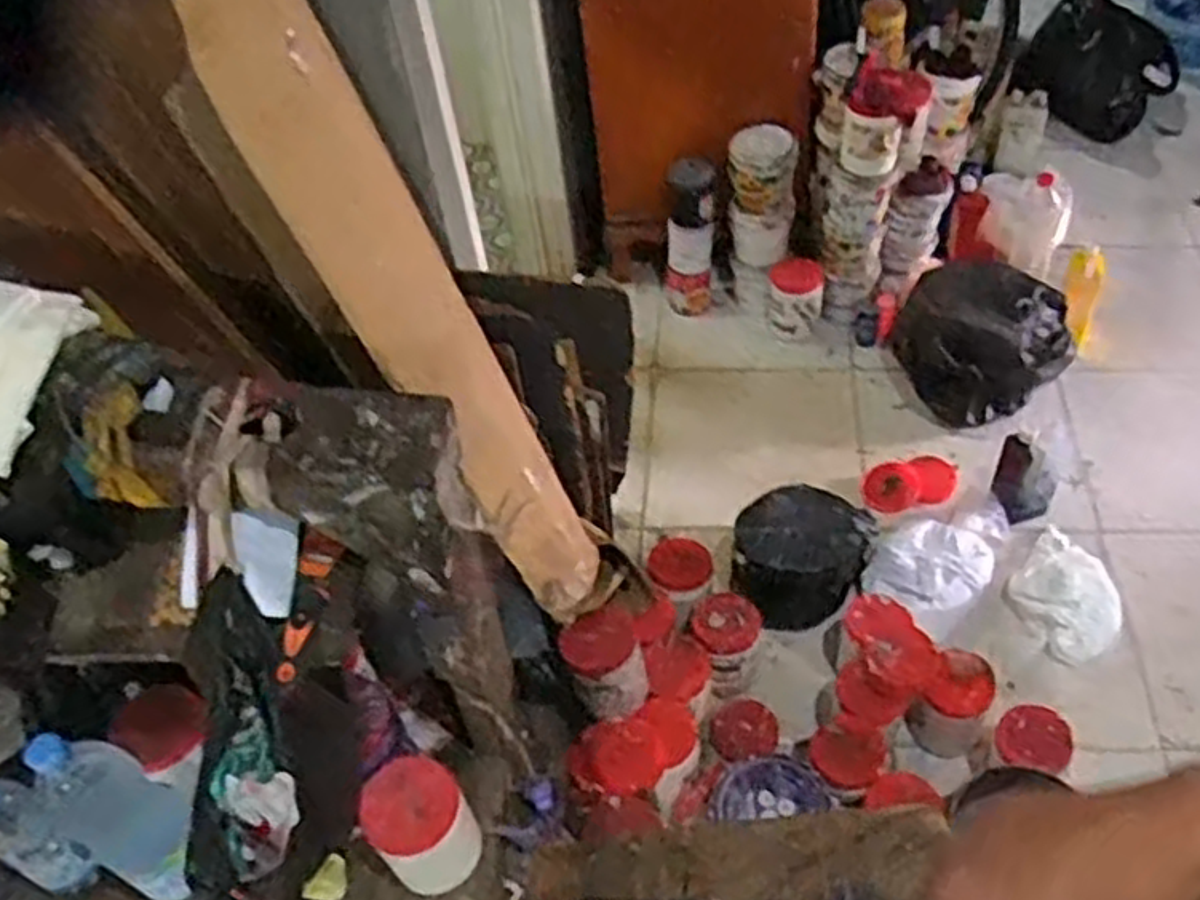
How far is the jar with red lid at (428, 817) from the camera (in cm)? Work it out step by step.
Opposite edges: (376, 771), (469, 879)
Real size ≈ 16.0 cm
Size in pixels = √((469 - 376)² + (879 - 771)²) = 143 px
Focal length ≈ 1010 px
Distance = focal length × real size / size in pixels = 1010 × 16.0 / 143 = 113.0 cm
